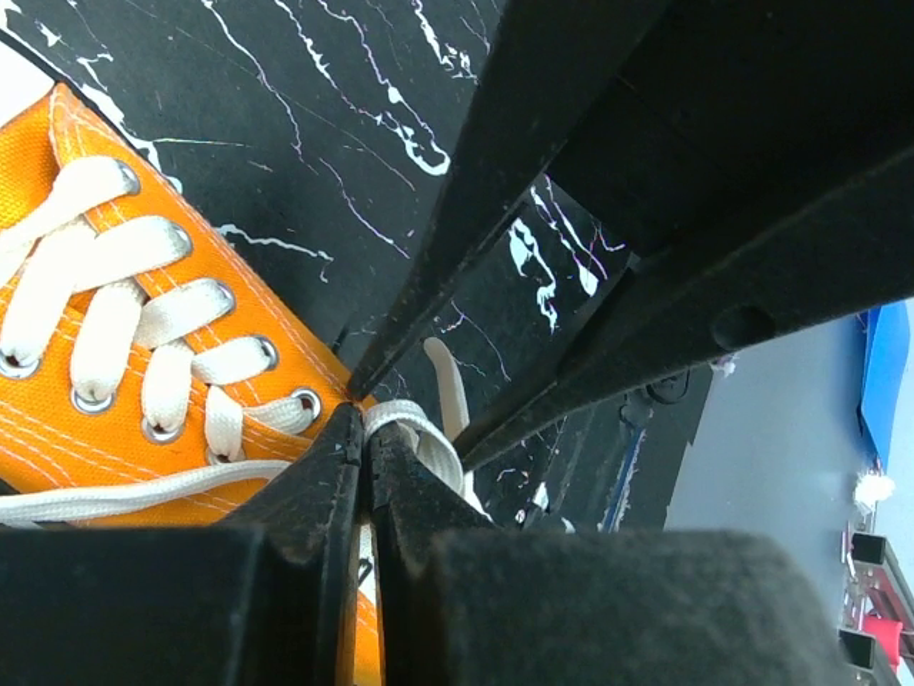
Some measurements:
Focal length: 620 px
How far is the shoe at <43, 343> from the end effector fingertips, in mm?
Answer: 72 mm
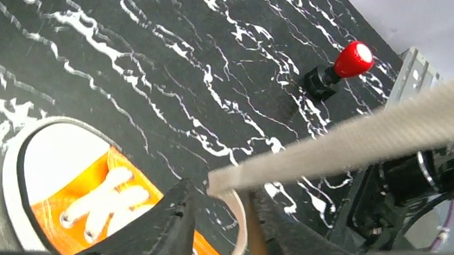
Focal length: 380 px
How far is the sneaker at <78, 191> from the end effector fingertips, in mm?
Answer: 122 mm
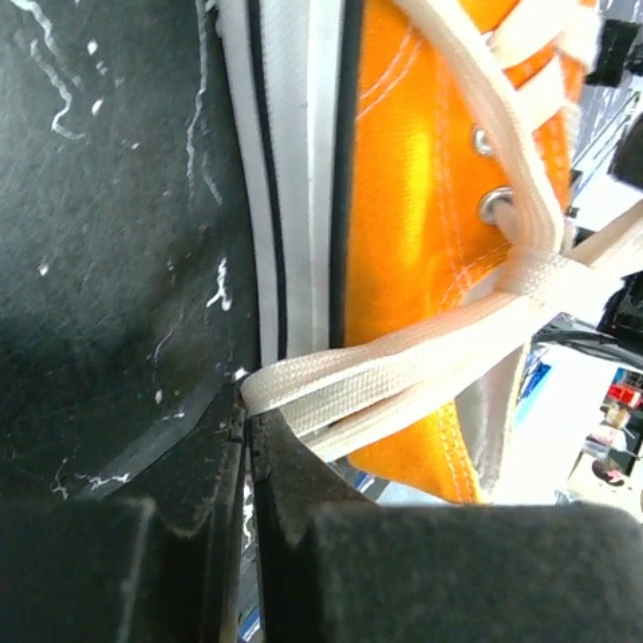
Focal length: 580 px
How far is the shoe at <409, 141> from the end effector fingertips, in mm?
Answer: 73 mm
